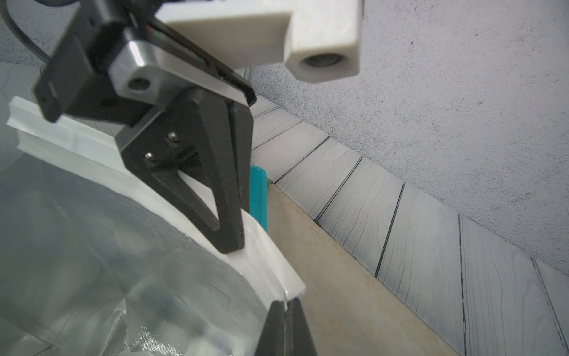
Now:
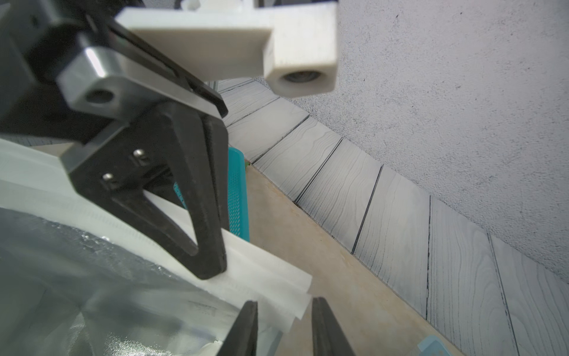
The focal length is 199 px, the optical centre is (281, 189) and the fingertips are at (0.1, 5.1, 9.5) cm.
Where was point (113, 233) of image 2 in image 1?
[155, 205]
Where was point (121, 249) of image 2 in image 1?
[161, 220]
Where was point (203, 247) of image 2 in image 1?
[223, 224]
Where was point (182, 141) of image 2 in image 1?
[208, 125]
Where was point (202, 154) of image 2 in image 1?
[226, 138]
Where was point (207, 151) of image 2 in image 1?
[231, 135]
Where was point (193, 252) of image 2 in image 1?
[215, 228]
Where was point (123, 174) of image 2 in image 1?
[160, 154]
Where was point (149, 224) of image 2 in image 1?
[180, 199]
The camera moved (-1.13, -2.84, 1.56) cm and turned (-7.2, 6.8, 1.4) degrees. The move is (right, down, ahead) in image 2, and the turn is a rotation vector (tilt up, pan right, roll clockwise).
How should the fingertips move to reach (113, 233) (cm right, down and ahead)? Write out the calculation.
In image 1: (155, 205)
Lens distortion: small
Corrected for the turn = (155, 205) rotated by (7.2, -6.8, -1.4) degrees = (120, 184)
Disparity in y = 184 - 233 = -49 px
Pixels from centre = 184 - 189 = -5 px
Depth = (focal length · move down - pixels from centre · move ahead) / disparity = (199 · (-2.84) - (-5) · 1.56) / (-49) = (-565.16 - (-7.8)) / (-49) = -557.36 / (-49) = 11.4 cm
Right of the camera ≈ -9.7 cm
Down from the camera ≈ 2.3 cm
From the fingertips = (right, down, depth) - fingertips = (-9.7, 2.3, 11.4) - (0.1, 5.1, 9.5) = (-9.8, -2.8, 1.9) cm
Would the fingertips close on that exact spot? no
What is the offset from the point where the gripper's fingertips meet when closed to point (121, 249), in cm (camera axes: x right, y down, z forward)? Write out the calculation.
In image 1: (161, 220)
Lens distortion: small
Corrected for the turn = (161, 220) rotated by (7.2, -6.8, -1.4) degrees = (129, 200)
Disparity in y = 200 - 249 = -49 px
Pixels from centre = 200 - 189 = 11 px
Depth = (focal length · move down - pixels from centre · move ahead) / disparity = (199 · (-2.84) - 11 · 1.56) / (-49) = (-565.16 - 17.16) / (-49) = -582.32 / (-49) = 11.9 cm
Right of the camera ≈ -9.6 cm
Down from the camera ≈ 3.3 cm
From the fingertips = (right, down, depth) - fingertips = (-9.6, 3.3, 11.9) - (0.1, 5.1, 9.5) = (-9.7, -1.8, 2.4) cm
Would the fingertips close on that exact spot? no
